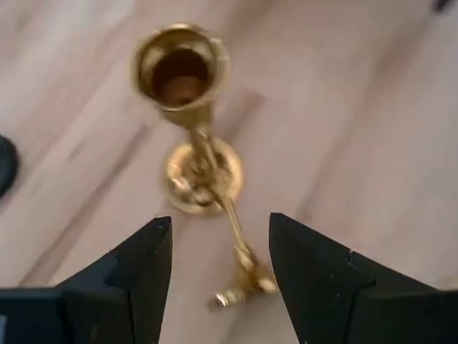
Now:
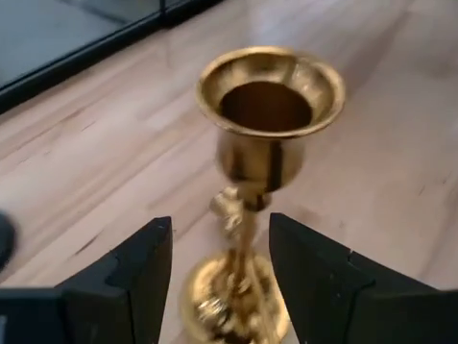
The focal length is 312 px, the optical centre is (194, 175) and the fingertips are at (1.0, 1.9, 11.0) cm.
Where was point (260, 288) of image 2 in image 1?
[215, 163]
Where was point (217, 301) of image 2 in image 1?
[186, 179]
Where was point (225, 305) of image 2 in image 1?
[192, 183]
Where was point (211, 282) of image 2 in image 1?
[182, 166]
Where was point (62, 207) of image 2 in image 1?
[44, 123]
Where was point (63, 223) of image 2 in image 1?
[50, 138]
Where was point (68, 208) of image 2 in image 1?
[50, 124]
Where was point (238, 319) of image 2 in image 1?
[205, 190]
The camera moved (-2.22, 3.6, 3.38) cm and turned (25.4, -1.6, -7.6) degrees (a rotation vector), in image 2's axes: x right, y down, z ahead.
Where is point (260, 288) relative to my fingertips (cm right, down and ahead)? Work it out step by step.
Same point in image 1: (215, 163)
Lens distortion: small
Without the rotation = (215, 163) rotated by (-25.4, 1.6, 7.6) degrees = (218, 312)
Shift in x = 218 - 260 = -42 px
Pixels from centre = 218 - 194 = 24 px
Depth = (focal length * move right - pixels from centre * move ahead) / shift = (312 * (-2.22) - 24 * 3.38) / (-42) = (-692.64 - 81.12) / (-42) = -773.76 / (-42) = 18.4 cm
Right of the camera = (x - centre x) * depth / focal length = (260 - 194) * 18.4 / 312 = 3.9 cm
Down from the camera = (y - centre y) * depth / focal length = (288 - 175) * 18.4 / 312 = 6.7 cm
From the fingertips = (right, down, depth) - fingertips = (3.9, 6.7, 18.4) - (1.0, 1.9, 11.0) = (2.9, 4.8, 7.4) cm
Is that point where the fingertips would close? no
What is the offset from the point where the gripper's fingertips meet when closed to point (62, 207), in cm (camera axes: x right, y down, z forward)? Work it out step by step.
Same point in image 1: (44, 123)
Lens distortion: small
Without the rotation = (44, 123) rotated by (-25.4, 1.6, 7.6) degrees = (52, 244)
Shift in y = 244 - 207 = 37 px
Pixels from centre = 244 - 175 = 69 px
Depth = (focal length * move down - pixels from centre * move ahead) / shift = (312 * 3.6 - 69 * 3.38) / 37 = (1123.2 - 233.22) / 37 = 889.98 / 37 = 24.1 cm
Right of the camera = (x - centre x) * depth / focal length = (62 - 194) * 24.1 / 312 = -10.2 cm
Down from the camera = (y - centre y) * depth / focal length = (207 - 175) * 24.1 / 312 = 2.5 cm
From the fingertips = (right, down, depth) - fingertips = (-10.2, 2.5, 24.1) - (1.0, 1.9, 11.0) = (-11.2, 0.6, 13.1) cm
Is that point where the fingertips would close? no
